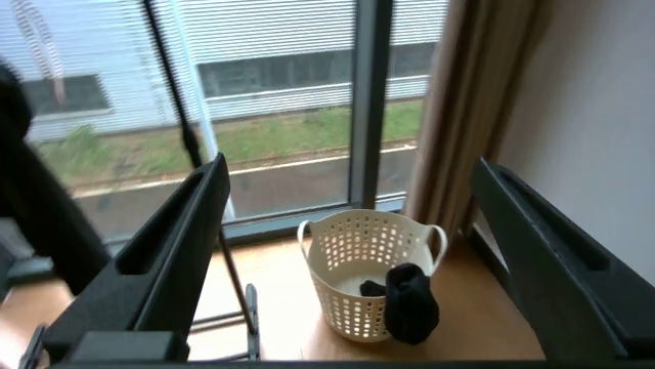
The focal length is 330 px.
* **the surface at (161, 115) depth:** 1.19 m
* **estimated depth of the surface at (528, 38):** 0.93 m
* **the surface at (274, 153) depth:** 1.40 m
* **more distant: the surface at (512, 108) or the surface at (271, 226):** The surface at (271, 226)
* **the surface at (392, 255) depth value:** 1.29 m
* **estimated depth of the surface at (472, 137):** 1.09 m
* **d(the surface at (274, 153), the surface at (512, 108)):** 0.89 m
